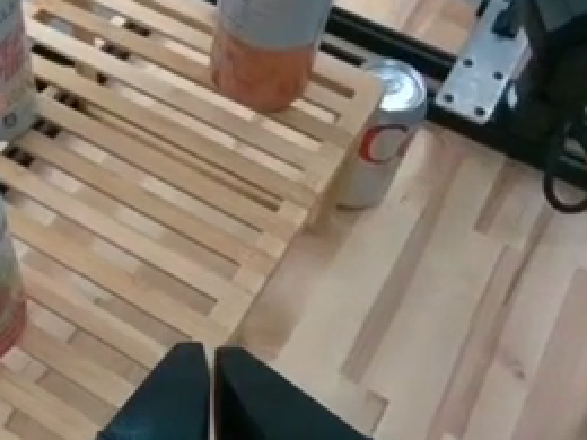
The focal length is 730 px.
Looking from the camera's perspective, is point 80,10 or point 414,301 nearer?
point 80,10

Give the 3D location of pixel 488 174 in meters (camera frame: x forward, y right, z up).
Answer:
(0.710, 0.170, 0.040)

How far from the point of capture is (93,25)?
0.50m

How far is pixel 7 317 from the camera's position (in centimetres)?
32.9

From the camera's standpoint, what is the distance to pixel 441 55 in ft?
2.51

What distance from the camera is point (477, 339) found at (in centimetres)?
61.3

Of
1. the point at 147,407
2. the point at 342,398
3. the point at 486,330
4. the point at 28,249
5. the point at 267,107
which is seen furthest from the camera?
the point at 486,330

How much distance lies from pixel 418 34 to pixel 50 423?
1.941 ft

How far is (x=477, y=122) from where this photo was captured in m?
0.72

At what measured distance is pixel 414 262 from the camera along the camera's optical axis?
2.106 ft

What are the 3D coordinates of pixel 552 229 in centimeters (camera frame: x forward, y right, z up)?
(68.8, 21.7, -0.9)

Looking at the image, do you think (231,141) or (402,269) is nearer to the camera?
(231,141)

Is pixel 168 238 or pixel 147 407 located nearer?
pixel 147 407

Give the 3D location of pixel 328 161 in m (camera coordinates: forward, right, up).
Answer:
(0.468, 0.019, 0.036)

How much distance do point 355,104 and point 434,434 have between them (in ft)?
0.81

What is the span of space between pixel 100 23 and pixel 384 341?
324 millimetres

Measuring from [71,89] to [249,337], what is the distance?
236 mm

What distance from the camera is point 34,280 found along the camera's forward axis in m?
0.38

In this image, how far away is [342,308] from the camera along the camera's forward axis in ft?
1.99

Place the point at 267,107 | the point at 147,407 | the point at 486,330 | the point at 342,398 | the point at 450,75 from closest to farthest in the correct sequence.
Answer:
the point at 147,407 < the point at 267,107 < the point at 342,398 < the point at 486,330 < the point at 450,75

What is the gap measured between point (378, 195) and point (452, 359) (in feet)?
0.48

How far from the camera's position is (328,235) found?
2.102ft
